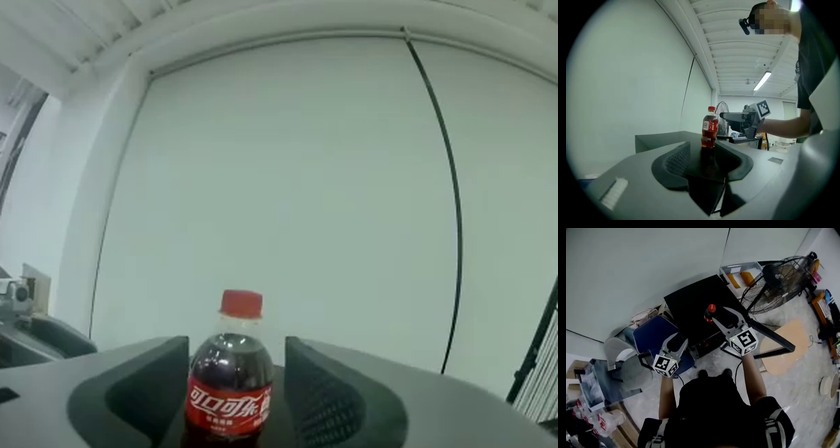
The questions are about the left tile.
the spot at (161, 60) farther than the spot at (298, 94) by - 0.211 m.
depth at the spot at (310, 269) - 0.716 m.
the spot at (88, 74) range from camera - 1.118 m.
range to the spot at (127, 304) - 0.805 m.
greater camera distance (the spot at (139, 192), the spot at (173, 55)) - The spot at (173, 55).
